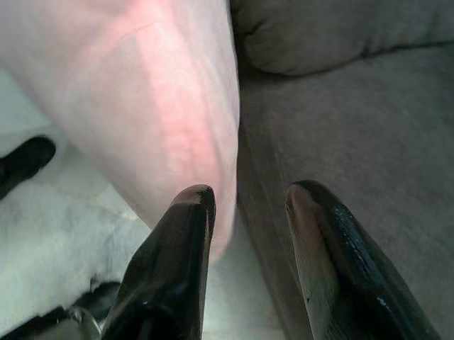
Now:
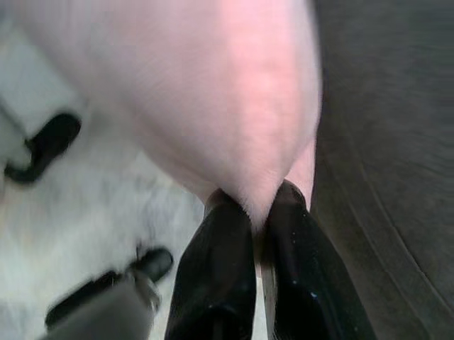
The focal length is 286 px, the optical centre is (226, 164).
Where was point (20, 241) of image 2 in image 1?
out of view
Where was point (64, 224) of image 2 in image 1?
[19, 249]
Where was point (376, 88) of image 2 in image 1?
[313, 170]
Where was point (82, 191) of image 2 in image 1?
[45, 217]
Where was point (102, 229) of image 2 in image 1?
[59, 258]
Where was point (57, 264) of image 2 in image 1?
[3, 290]
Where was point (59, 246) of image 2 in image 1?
[9, 271]
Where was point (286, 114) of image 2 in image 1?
moved
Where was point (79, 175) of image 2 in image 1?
[45, 200]
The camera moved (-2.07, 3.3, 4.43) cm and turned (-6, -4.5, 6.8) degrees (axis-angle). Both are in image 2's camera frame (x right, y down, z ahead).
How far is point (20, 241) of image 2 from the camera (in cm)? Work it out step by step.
Match in image 1: out of view, so can't triangulate
Estimated depth ≈ 61.0 cm
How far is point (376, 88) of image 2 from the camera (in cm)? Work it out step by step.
Match in image 1: (313, 170)
Lens distortion: small
Corrected for the turn = (313, 170) rotated by (6, 4.5, -6.8) degrees = (337, 128)
Disparity in y = 128 − 88 = 40 px
Pixels from centre = 128 − 164 = -36 px
Depth = (focal length × move down − pixels from centre × move ahead) / disparity = (286 × 3.3 − (-36) × 4.43) / 40 = (943.8 − (-159.48)) / 40 = 1103.28 / 40 = 27.6 cm
